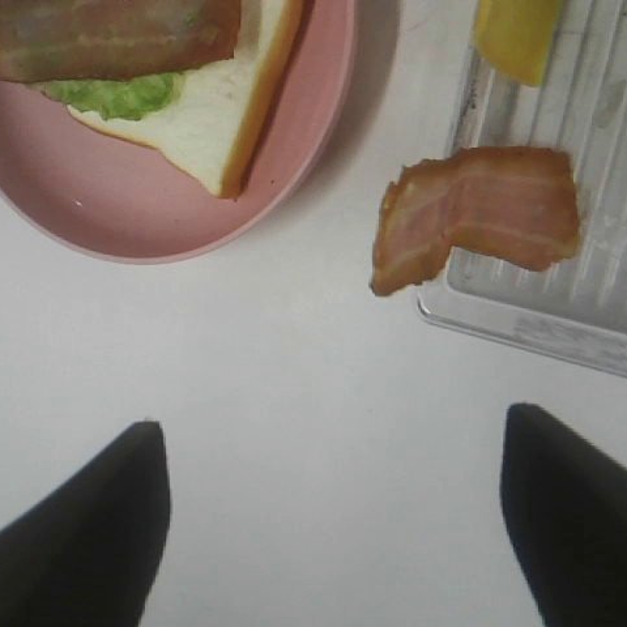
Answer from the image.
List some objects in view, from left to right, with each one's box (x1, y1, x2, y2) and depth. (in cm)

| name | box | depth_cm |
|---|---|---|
| green lettuce leaf | [35, 73, 178, 120] | 29.3 |
| white bread slice | [69, 0, 304, 197] | 28.7 |
| bacon slice | [371, 146, 580, 295] | 26.7 |
| yellow food piece | [474, 0, 563, 86] | 24.6 |

